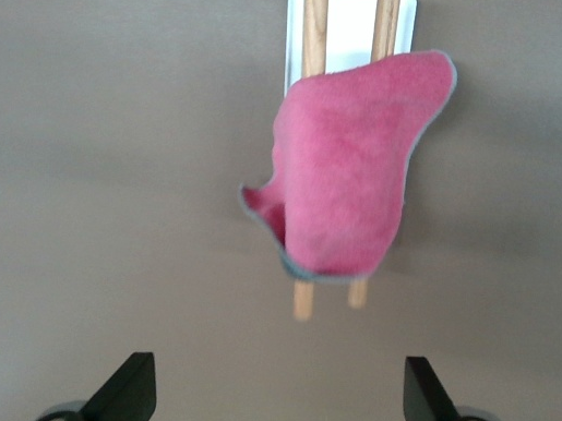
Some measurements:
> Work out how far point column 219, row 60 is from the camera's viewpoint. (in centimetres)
38.9 centimeters
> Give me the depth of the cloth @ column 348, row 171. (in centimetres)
27.7 centimeters
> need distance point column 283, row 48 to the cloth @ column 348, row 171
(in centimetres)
15.9 centimeters
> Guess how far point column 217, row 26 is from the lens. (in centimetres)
38.0 centimeters
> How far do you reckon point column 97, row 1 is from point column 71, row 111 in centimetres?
10.7 centimeters
